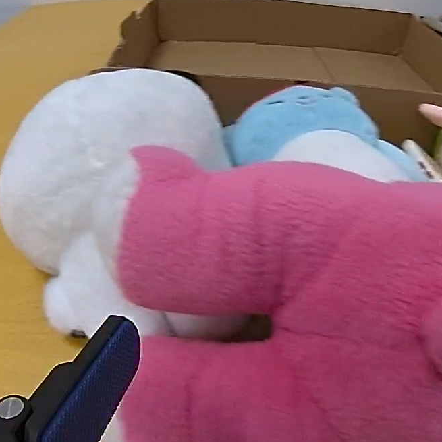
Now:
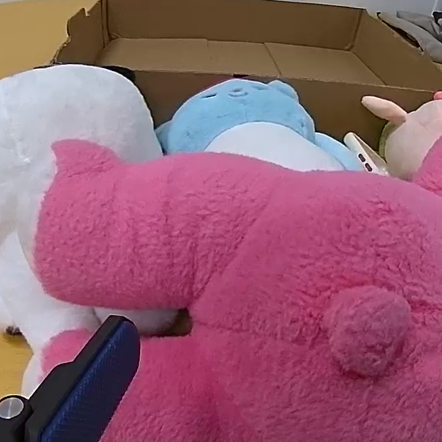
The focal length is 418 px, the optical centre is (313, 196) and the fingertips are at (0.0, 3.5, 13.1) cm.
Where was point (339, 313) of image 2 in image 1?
[438, 320]
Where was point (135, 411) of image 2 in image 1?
[218, 415]
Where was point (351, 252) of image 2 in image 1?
out of view
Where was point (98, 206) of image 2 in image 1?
[187, 215]
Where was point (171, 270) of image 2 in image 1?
[259, 278]
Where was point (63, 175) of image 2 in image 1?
[147, 182]
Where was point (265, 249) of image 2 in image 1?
[361, 259]
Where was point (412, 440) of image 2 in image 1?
out of view
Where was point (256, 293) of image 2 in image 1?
[353, 301]
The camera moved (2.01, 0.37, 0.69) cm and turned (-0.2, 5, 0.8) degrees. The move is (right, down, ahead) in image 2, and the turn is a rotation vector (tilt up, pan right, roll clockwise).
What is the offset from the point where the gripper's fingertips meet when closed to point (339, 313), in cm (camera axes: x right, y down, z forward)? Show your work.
Same point in image 1: (438, 320)
Lens distortion: too large to triangulate
Estimated depth ≈ 12.2 cm
Right of the camera = (x − centre x) × depth ÷ focal length = (339 − 313) × 12.2 ÷ 418 = 0.8 cm
Down from the camera = (y − centre y) × depth ÷ focal length = (313 − 196) × 12.2 ÷ 418 = 3.4 cm
From the fingertips = (right, down, depth) − fingertips = (0.8, 3.4, 12.2) − (0.0, 3.5, 13.1) = (0.8, -0.1, -0.9) cm
Would the fingertips close on that exact spot? yes
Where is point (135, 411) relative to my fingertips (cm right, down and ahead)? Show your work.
Same point in image 1: (218, 415)
Lens distortion: too large to triangulate
Estimated depth ≈ 13.1 cm
Right of the camera ≈ -6.6 cm
Down from the camera ≈ 8.0 cm
From the fingertips = (right, down, depth) − fingertips = (-6.6, 8.0, 13.1) − (0.0, 3.5, 13.1) = (-6.6, 4.5, 0.0) cm
Would the fingertips close on that exact spot? no
